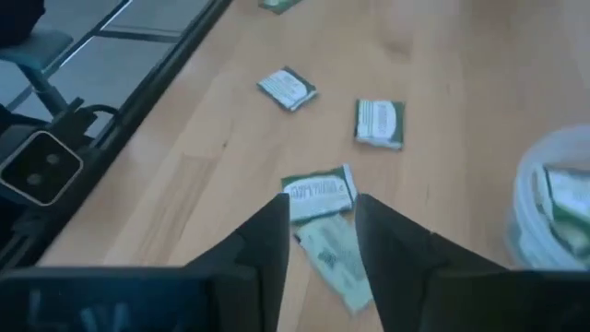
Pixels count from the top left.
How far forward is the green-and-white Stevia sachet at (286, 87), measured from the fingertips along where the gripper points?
Roughly 193 mm ahead of the tips.
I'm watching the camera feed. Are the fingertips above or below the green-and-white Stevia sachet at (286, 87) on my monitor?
The fingertips appear below the green-and-white Stevia sachet at (286, 87) in the shot.
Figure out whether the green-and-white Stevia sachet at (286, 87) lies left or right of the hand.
The answer is left.
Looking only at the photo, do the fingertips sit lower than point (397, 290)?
No.
